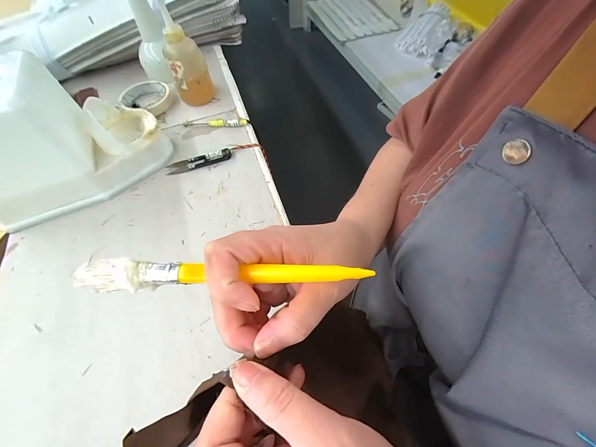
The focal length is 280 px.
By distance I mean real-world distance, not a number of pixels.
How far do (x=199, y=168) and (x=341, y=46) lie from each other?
1787mm

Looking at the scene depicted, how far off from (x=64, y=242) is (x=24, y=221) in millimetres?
68

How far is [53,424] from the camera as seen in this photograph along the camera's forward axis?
28.2cm

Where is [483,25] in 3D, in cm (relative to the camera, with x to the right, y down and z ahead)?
(104.2, -111.8, 159.4)

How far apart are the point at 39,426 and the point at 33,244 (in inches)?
9.07

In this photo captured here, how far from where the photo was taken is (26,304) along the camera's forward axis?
0.340m

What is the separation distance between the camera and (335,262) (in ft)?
0.604

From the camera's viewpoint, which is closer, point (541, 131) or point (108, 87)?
point (541, 131)

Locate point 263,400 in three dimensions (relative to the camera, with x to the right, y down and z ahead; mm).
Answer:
(-16, 82, 131)

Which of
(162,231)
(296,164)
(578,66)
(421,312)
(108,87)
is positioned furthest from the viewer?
(296,164)

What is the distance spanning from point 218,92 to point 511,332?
1.839ft

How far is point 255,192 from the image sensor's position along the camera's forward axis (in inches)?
16.26

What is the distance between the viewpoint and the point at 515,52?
0.183 metres

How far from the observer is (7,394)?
291 millimetres

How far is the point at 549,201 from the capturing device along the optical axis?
5.78 inches

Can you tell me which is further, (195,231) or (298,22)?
(298,22)

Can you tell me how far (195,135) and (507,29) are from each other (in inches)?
17.10

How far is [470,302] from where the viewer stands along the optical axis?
185mm

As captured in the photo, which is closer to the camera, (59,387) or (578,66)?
(578,66)

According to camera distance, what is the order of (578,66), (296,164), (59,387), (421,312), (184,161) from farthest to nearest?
(296,164) > (184,161) > (59,387) > (421,312) > (578,66)

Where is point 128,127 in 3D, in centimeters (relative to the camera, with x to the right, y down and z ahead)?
(-26.2, -14.8, 43.6)

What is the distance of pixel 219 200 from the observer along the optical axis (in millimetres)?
410

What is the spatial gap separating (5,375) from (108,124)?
13.05 inches
